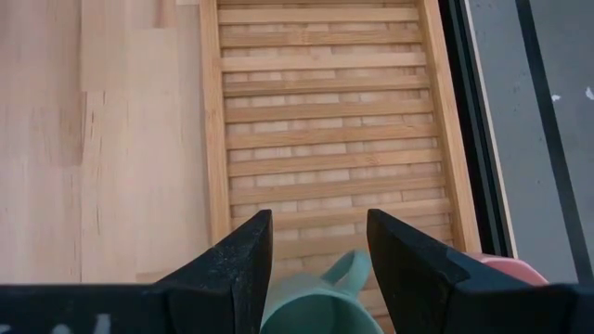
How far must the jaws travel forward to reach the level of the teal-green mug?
Moving straight along its axis, the tool tip reaches the level of the teal-green mug after 10.7 cm.
